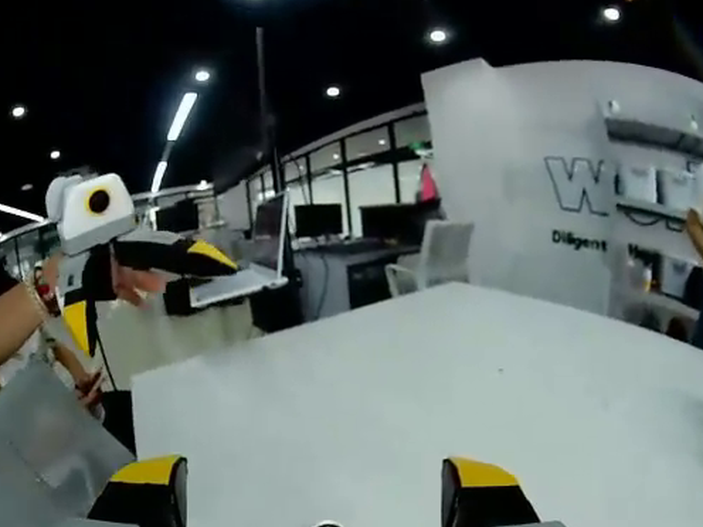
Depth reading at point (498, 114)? 2.06 metres.
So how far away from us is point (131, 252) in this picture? 0.22 metres.
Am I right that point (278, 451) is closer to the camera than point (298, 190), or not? Yes.
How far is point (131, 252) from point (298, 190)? 4.97 metres.
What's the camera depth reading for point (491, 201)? 2.30 metres.
